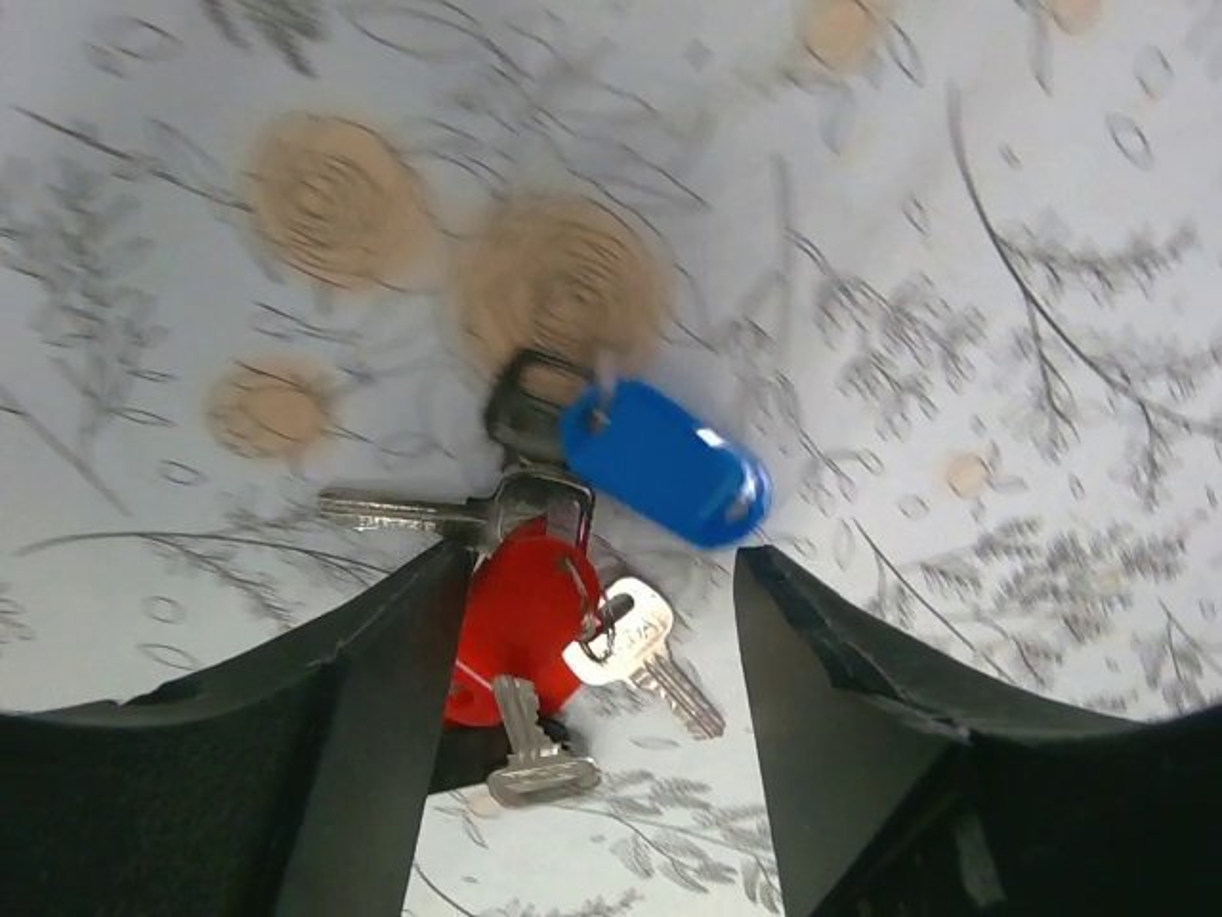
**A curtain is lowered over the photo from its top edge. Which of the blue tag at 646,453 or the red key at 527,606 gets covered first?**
the blue tag

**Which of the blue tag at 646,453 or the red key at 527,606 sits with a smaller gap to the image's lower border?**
the red key

